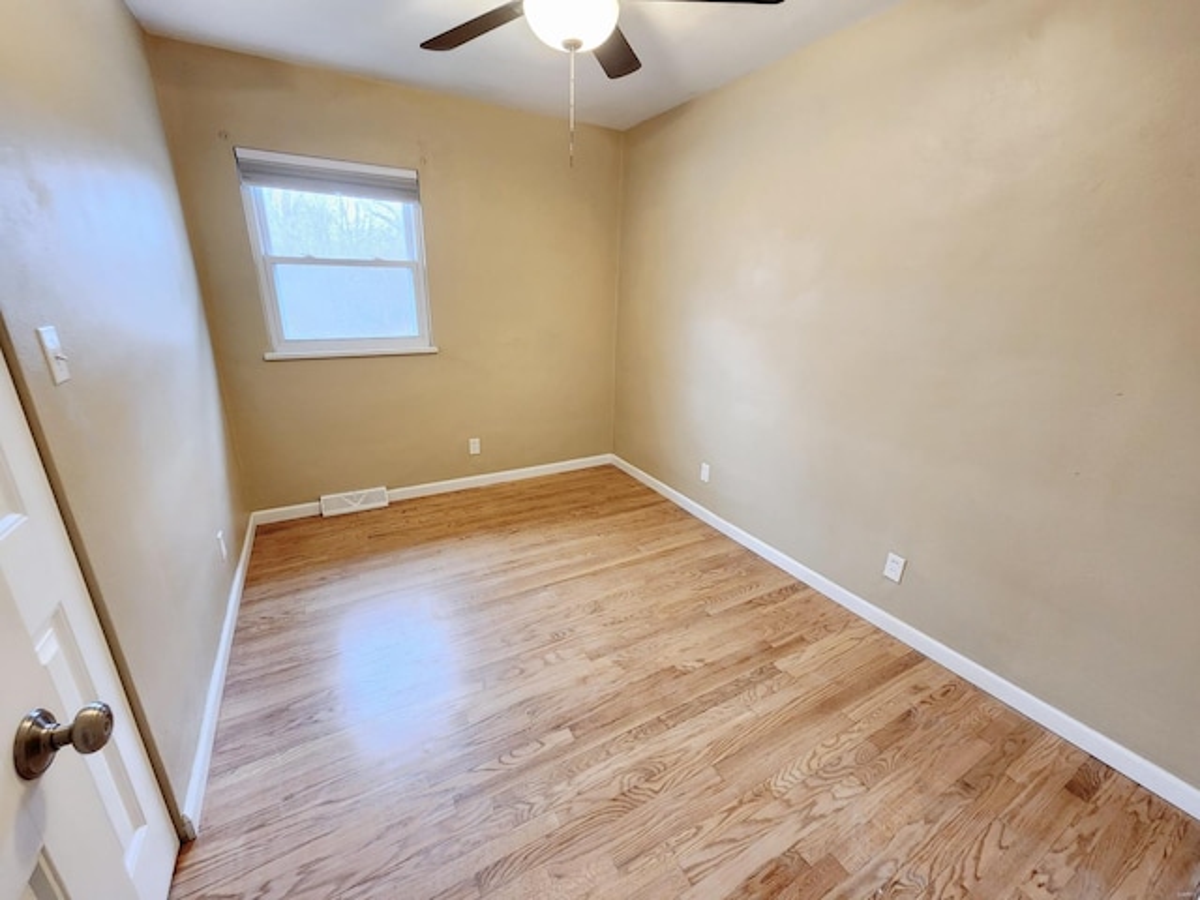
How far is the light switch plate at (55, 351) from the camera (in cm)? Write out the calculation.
Opposite edges: (44, 325), (64, 383)
Actual size ~ 12.3 cm
Apparent size = sqrt((64 - 44)**2 + (383 - 325)**2) = 61 px
Focal length ~ 490 px
Depth = focal length * actual size / apparent size = 490 * 12.3 / 61 = 98.8 cm
